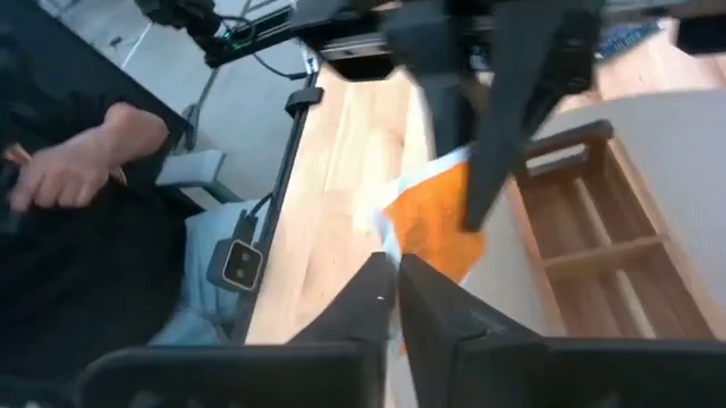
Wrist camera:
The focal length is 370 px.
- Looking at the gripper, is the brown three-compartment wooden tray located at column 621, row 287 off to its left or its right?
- Going by the photo, right.
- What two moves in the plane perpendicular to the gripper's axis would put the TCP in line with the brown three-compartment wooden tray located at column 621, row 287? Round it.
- You'd move 16 cm right and 8 cm down.
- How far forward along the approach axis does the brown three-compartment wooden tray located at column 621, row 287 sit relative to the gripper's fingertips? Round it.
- Looks like 11 cm.
